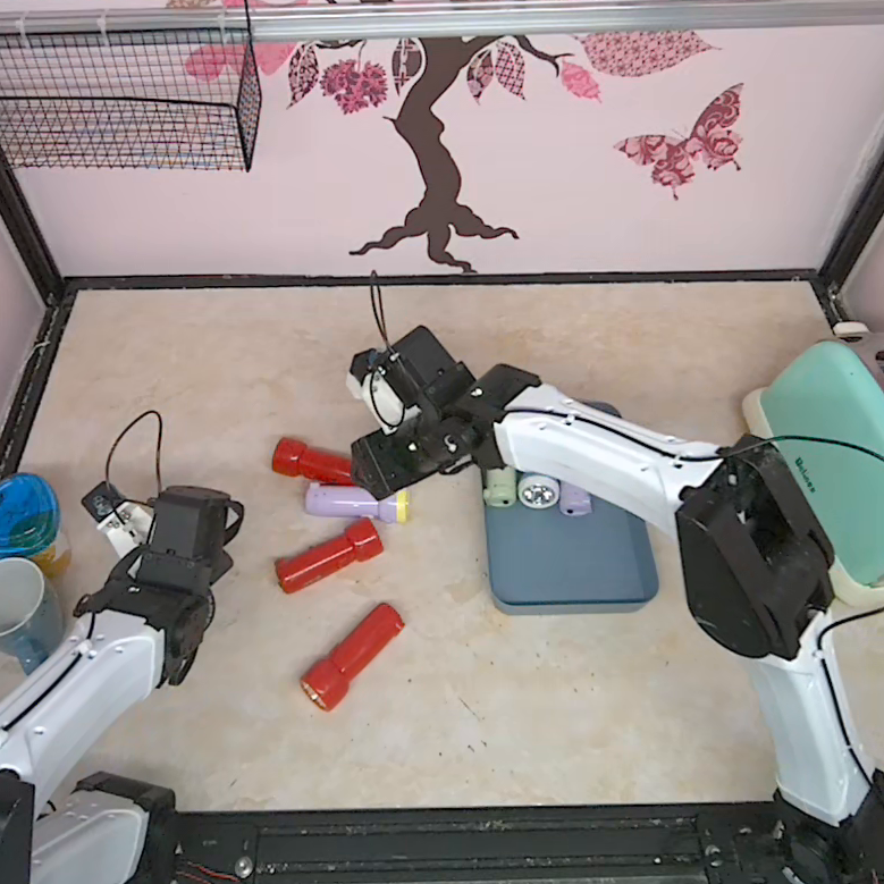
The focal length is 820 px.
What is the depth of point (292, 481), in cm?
101.1
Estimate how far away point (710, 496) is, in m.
0.56
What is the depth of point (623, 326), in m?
1.18
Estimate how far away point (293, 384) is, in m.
1.12
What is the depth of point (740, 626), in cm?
55.1
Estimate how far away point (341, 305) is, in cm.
121.3
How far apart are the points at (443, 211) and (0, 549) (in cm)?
71.8
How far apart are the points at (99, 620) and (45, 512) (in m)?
0.32
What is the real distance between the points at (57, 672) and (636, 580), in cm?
62.9
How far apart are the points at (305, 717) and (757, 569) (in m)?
0.51
